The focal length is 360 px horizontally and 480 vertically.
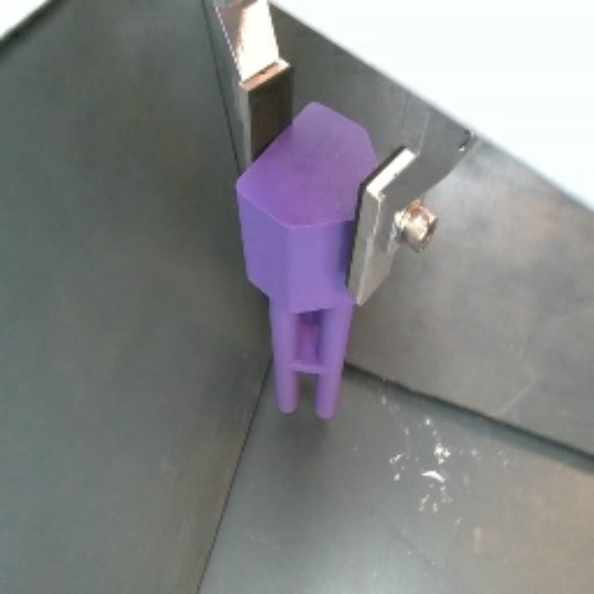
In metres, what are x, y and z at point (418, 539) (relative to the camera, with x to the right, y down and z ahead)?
(0.083, 0.117, 0.233)

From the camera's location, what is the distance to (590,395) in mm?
243

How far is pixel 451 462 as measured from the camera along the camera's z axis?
255mm

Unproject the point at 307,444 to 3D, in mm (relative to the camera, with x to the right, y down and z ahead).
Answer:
(13, 78, 261)

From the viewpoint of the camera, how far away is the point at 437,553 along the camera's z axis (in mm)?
230

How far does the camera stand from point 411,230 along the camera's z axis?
11.3 cm

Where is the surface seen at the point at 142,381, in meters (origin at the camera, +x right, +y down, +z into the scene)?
(-0.084, 0.035, 0.207)

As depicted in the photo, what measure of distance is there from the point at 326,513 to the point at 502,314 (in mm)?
159

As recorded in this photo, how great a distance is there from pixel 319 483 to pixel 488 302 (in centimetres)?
15.1

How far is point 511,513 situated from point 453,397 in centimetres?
6.5

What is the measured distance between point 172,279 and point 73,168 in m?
0.071

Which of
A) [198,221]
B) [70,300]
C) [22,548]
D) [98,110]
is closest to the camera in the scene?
[22,548]

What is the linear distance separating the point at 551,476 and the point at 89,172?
0.332 m

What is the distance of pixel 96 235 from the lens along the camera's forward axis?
199 millimetres

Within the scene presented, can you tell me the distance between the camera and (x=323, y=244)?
0.141m

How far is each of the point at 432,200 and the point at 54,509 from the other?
26.0 centimetres

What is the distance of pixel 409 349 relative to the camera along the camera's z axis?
10.48 inches

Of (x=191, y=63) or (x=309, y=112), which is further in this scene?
(x=191, y=63)

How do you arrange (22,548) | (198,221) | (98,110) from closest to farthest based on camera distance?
(22,548) → (98,110) → (198,221)

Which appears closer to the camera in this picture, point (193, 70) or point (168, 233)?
point (168, 233)

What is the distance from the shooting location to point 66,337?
0.182 metres

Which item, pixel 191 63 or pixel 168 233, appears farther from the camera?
pixel 191 63

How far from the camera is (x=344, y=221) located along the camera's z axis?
137 mm
